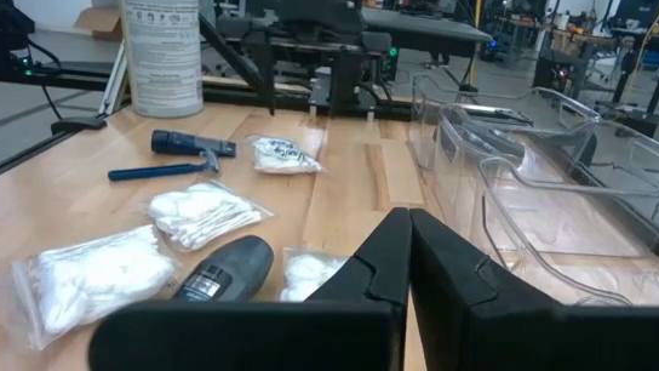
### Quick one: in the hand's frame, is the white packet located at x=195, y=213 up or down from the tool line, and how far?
Go 4.8 in down.

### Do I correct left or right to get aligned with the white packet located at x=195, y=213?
It's left for the white packet located at x=195, y=213.

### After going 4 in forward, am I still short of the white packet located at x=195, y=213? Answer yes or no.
Yes.

